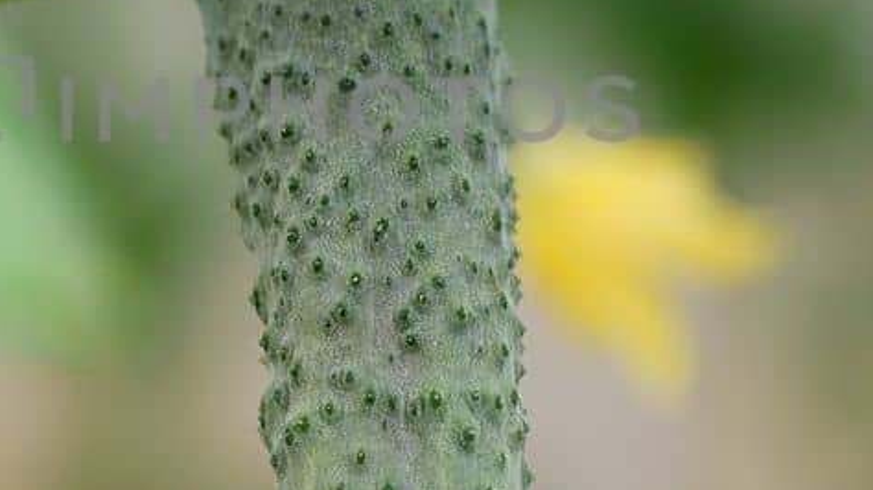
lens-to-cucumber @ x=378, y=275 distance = 0.401 meters.
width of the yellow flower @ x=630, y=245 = 0.034 meters.
